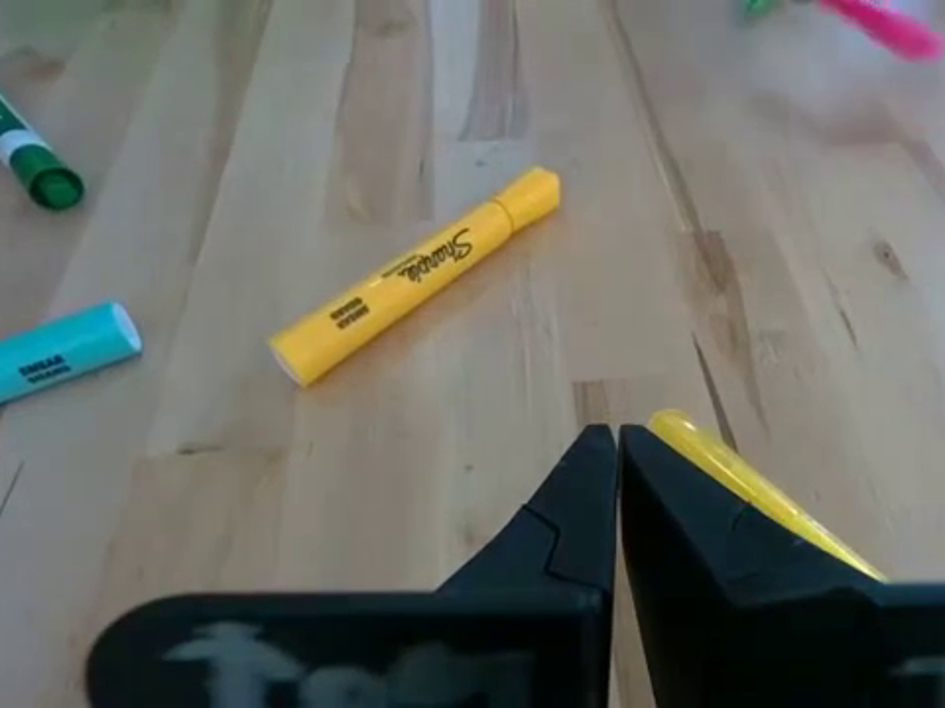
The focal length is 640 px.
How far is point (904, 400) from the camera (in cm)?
20.8
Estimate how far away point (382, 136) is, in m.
0.282
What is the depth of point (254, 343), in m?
0.216
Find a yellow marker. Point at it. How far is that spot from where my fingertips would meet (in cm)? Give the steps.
Where the fingertips would meet: pixel (627, 457), depth: about 10.9 cm
Yellow marker: pixel (339, 327), depth: about 20.3 cm
Forward = object depth - fingertip depth = 20.3 - 10.9 = 9.4 cm
Right of the fingertips: about -8.2 cm
Down from the fingertips: about -2.5 cm
Straight-line distance = sqrt(forward^2 + right^2 + down^2) = sqrt(9.4^2 + (-8.2)^2 + (-2.5)^2) = 12.7 cm
